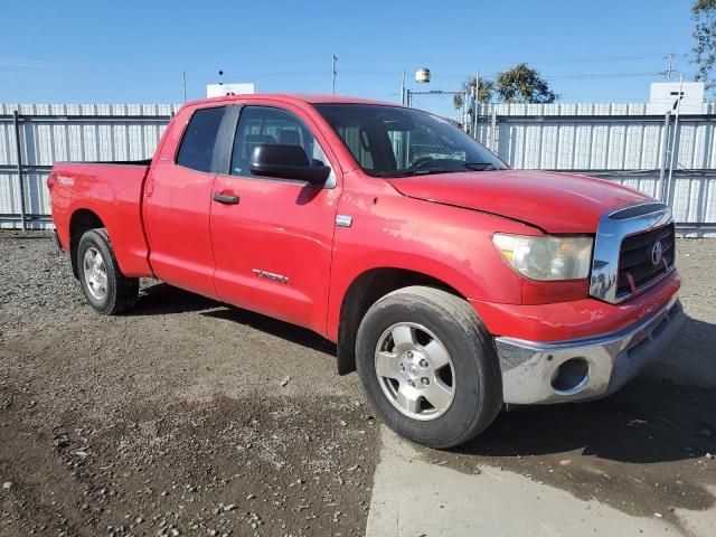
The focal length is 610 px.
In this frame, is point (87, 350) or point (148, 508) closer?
point (148, 508)

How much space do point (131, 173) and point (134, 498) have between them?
311cm

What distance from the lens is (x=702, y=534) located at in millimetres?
2637

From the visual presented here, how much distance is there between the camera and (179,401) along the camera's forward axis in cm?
394

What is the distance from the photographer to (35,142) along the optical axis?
1211cm

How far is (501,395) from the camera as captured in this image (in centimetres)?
301

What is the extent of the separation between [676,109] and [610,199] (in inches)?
327

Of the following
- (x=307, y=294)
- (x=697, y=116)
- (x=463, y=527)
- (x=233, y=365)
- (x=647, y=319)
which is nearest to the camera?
(x=463, y=527)

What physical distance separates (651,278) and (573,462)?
1111 millimetres

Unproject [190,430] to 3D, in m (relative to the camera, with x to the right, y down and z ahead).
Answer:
(-0.97, 0.94, 3.55)

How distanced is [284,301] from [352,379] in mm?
805

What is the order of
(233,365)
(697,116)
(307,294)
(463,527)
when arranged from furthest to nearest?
(697,116)
(233,365)
(307,294)
(463,527)

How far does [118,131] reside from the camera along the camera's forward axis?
12148mm

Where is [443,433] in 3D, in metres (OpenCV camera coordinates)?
(0.44, 0.86, 3.18)

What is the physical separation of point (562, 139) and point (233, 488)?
33.0 feet

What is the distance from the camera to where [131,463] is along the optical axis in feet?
10.4

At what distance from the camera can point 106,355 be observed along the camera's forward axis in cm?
480

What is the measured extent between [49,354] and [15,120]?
885 centimetres

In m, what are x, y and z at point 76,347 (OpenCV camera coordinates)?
(-2.28, 0.64, 4.96)

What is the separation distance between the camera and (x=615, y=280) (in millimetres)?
2994

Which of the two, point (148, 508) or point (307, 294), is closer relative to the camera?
point (148, 508)

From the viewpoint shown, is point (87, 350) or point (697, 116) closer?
point (87, 350)

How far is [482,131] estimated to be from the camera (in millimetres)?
11320
